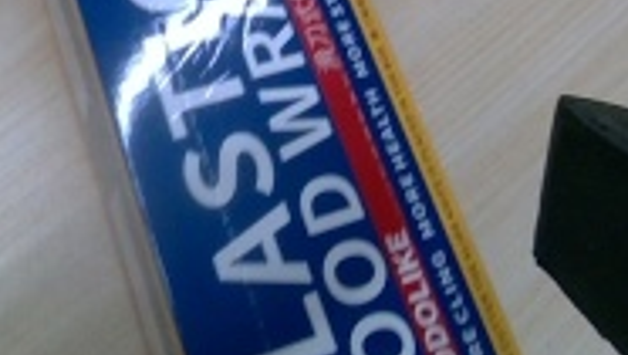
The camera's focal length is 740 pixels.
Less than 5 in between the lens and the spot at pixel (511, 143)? No
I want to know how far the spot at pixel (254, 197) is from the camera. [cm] 12 cm from the camera.
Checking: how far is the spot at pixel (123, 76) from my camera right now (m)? Looks like 0.11 m.
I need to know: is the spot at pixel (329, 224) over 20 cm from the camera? No
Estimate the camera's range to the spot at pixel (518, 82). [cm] Around 21 cm.
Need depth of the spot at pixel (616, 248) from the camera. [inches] Roughly 4 in from the viewpoint.
